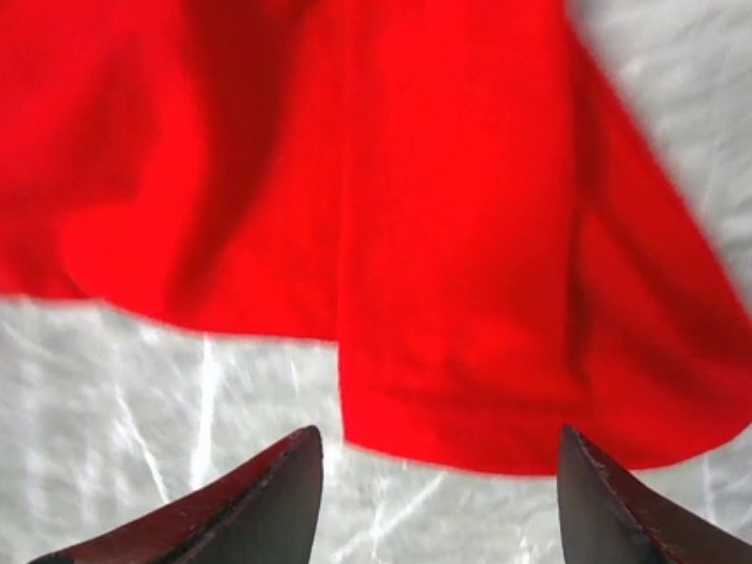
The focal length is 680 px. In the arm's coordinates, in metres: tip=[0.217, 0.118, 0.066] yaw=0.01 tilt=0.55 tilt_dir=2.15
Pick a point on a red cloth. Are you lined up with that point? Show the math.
Red cloth: at (372, 153)
Going straight down, the gripper lands at: (496, 365)
Gap right in the image ≈ -0.033 m
Gap up in the image ≈ 0.056 m
Image right, in the arm's axes = (cos(yaw), sin(yaw)) = (cos(0.01), sin(0.01)) = (1.000, 0.010)
Image up, in the arm's axes = (-sin(yaw), cos(yaw)) = (-0.010, 1.000)
Move = gap right * image right + gap up * image up = -0.033 * (1.000, 0.010) + 0.056 * (-0.010, 1.000) = (-0.034, 0.056) m
Target = tip + move = (0.217, 0.118) + (-0.034, 0.056) = (0.183, 0.174) m
Distance to move = sqrt((-0.034)^2 + 0.056^2) = 0.066 m
Lined up (within 0.02 m)? 0.066 >= 0.02, so no
